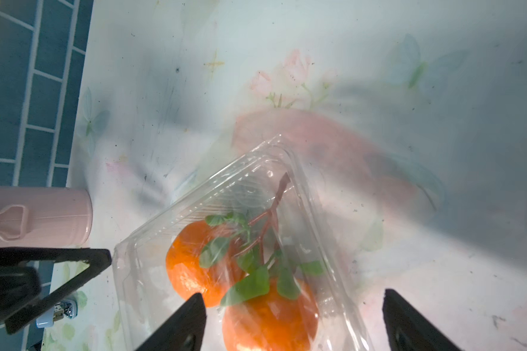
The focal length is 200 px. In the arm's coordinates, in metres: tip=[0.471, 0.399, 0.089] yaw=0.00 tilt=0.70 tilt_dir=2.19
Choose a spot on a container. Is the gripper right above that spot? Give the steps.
Container: pixel (287, 300)
Where the gripper would land: (330, 262)
Offset right in the picture ~ -0.016 m
Offset up in the picture ~ -0.015 m
Picture right, in the arm's axes = (cos(yaw), sin(yaw)) = (cos(0.00), sin(0.00)) = (1.000, 0.000)
Picture up, in the arm's axes = (-sin(yaw), cos(yaw)) = (0.000, 1.000)
Move = offset right * picture right + offset up * picture up = -0.016 * (1.000, 0.000) + (-0.015) * (0.000, 1.000) = (-0.016, -0.015) m
Goal = tip + move = (0.471, 0.399) + (-0.016, -0.015) = (0.455, 0.384) m
Distance to move = sqrt((-0.016)**2 + (-0.015)**2) = 0.022 m
Lined up (within 0.02 m)? 0.022 >= 0.02, so no
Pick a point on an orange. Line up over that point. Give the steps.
Orange: pixel (191, 279)
Where the gripper would land: (330, 262)
Offset right in the picture ~ -0.084 m
Offset up in the picture ~ -0.009 m
Picture right, in the arm's axes = (cos(yaw), sin(yaw)) = (cos(0.00), sin(0.00)) = (1.000, 0.000)
Picture up, in the arm's axes = (-sin(yaw), cos(yaw)) = (0.000, 1.000)
Move = offset right * picture right + offset up * picture up = -0.084 * (1.000, 0.000) + (-0.009) * (0.000, 1.000) = (-0.084, -0.009) m
Goal = tip + move = (0.471, 0.399) + (-0.084, -0.009) = (0.387, 0.390) m
Distance to move = sqrt((-0.084)**2 + (-0.009)**2) = 0.084 m
Already lined up (within 0.02 m)? 0.084 >= 0.02, so no
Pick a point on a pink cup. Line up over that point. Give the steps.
Pink cup: pixel (62, 222)
Where the gripper would land: (330, 262)
Offset right in the picture ~ -0.399 m
Offset up in the picture ~ 0.013 m
Picture right, in the arm's axes = (cos(yaw), sin(yaw)) = (cos(0.00), sin(0.00)) = (1.000, 0.000)
Picture up, in the arm's axes = (-sin(yaw), cos(yaw)) = (0.000, 1.000)
Move = offset right * picture right + offset up * picture up = -0.399 * (1.000, 0.000) + 0.013 * (0.000, 1.000) = (-0.399, 0.013) m
Goal = tip + move = (0.471, 0.399) + (-0.399, 0.013) = (0.072, 0.412) m
Distance to move = sqrt((-0.399)**2 + 0.013**2) = 0.399 m
Already lined up (within 0.02 m)? 0.399 >= 0.02, so no
